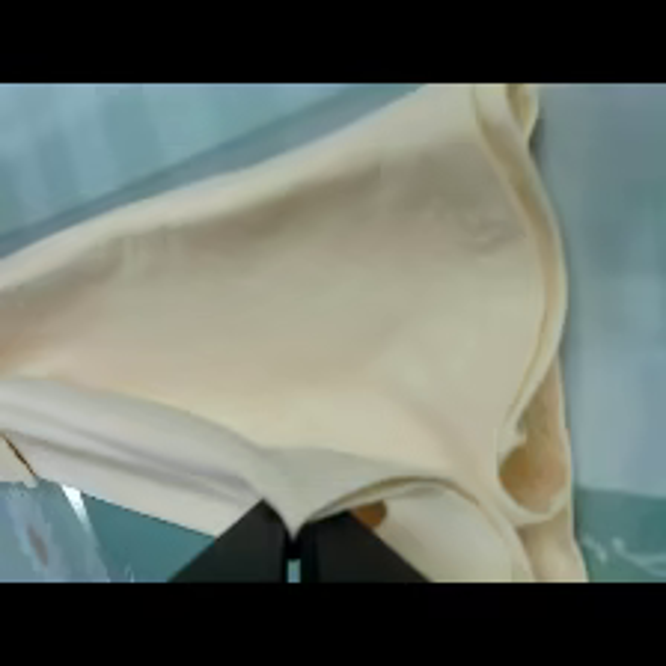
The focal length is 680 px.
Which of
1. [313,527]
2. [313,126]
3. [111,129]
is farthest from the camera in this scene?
[111,129]

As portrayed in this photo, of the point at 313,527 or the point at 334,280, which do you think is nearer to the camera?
the point at 313,527

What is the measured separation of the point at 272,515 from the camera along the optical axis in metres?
0.168

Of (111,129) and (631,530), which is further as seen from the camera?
(111,129)

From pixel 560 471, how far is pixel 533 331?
0.146 feet

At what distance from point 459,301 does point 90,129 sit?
21.8 centimetres

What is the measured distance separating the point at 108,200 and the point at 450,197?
204 millimetres

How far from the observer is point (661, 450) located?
185 mm

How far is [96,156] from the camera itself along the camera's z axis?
0.343 metres

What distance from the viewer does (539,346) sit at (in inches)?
7.97

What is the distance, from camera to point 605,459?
0.650 ft

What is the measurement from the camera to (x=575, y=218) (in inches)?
7.15

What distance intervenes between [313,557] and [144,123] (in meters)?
0.223

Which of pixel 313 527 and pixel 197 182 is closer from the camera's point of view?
pixel 313 527

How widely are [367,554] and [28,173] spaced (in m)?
0.344

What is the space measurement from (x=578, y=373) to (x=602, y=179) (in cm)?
5.4

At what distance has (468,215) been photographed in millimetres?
202

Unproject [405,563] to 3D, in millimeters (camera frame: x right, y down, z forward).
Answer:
(24, 40, 140)

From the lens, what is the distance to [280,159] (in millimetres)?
248

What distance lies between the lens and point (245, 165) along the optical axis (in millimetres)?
265

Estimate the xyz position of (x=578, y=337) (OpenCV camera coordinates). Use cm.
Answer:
(8.1, -0.9, 19.2)

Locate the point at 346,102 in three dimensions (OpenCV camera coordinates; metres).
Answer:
(0.019, -0.087, 0.222)

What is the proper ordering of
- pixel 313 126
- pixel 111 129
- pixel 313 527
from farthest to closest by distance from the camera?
pixel 111 129 → pixel 313 126 → pixel 313 527
